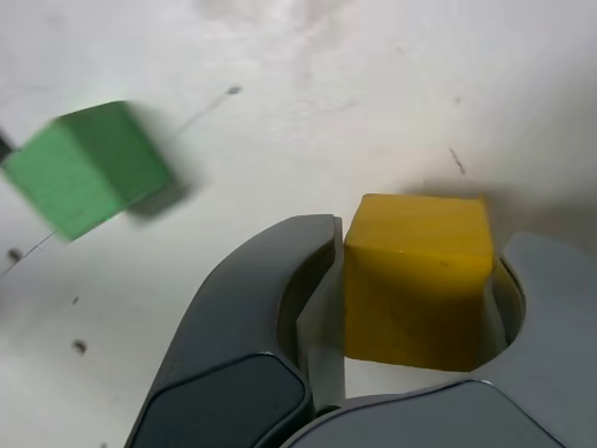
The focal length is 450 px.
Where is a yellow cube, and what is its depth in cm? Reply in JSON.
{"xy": [418, 276], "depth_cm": 11.0}
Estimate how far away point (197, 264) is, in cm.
21.7
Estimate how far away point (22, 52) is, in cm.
18.5
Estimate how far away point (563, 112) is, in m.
0.15
